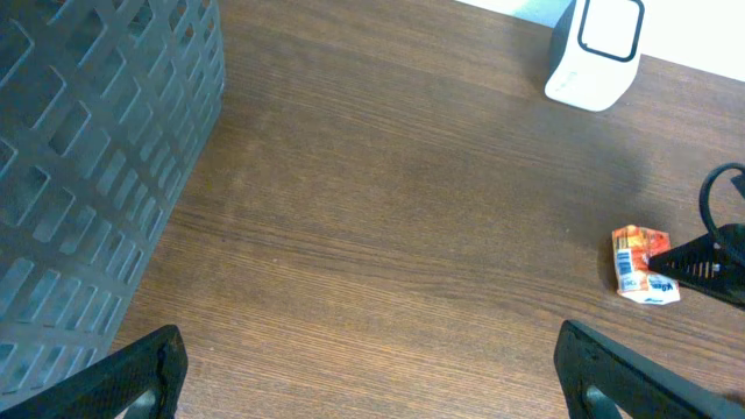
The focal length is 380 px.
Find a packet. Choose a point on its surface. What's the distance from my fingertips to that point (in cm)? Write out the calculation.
Where the fingertips would meet: at (369, 344), depth: about 9.5 cm
Packet: at (647, 286), depth: about 36.9 cm
Forward = object depth - fingertip depth = 36.9 - 9.5 = 27.4 cm
Right of the fingertips: about 27.2 cm
Down from the fingertips: about 4.1 cm
Total distance = sqrt(forward^2 + right^2 + down^2) = sqrt(27.4^2 + 27.2^2 + 4.1^2) = 38.8 cm
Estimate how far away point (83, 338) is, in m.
0.248
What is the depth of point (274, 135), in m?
0.412
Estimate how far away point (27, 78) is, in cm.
14.5
